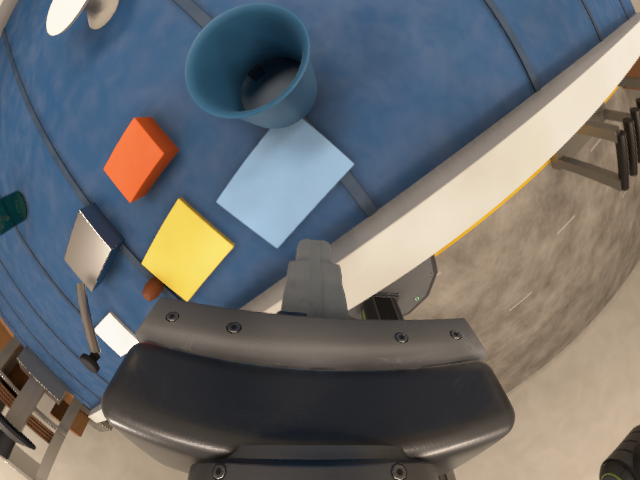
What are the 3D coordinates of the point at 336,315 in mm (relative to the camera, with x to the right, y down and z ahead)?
(7, 30, 95)

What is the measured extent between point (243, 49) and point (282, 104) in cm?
8.6

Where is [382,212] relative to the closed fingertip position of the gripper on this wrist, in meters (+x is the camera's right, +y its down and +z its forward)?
(0.072, -0.038, 0.099)

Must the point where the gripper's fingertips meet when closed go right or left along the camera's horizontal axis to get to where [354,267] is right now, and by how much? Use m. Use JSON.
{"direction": "right", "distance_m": 0.039}

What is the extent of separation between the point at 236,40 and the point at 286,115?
0.079 m

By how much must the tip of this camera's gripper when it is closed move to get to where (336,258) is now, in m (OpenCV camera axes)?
(0.021, 0.010, 0.092)

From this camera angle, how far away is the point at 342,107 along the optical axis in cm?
22.8

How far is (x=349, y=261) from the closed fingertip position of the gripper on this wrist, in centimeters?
9.1

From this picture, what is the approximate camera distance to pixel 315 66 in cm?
20.9

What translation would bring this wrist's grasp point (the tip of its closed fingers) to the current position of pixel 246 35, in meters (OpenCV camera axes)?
(-0.053, -0.169, -0.020)

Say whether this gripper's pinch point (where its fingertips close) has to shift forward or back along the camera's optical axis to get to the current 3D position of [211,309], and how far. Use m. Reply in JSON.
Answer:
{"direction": "back", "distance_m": 0.092}

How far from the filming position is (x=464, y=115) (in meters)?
0.228

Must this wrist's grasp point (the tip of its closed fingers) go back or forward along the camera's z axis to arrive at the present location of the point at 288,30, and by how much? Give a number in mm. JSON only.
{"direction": "back", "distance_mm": 31}

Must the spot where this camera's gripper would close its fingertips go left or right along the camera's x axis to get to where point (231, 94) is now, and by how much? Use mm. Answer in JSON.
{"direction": "left", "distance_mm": 77}

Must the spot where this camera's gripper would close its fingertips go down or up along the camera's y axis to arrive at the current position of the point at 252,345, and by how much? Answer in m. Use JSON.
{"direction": "down", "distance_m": 0.020}

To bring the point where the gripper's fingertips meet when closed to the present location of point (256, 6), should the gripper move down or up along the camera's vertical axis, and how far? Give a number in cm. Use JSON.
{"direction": "up", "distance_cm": 16.1}

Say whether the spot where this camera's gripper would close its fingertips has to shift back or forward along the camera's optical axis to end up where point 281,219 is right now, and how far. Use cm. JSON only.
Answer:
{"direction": "forward", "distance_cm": 10.8}

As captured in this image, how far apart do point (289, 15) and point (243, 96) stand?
0.120 metres

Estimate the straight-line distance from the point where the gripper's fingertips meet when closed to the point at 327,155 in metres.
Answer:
0.123

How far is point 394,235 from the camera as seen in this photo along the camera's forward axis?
0.773ft
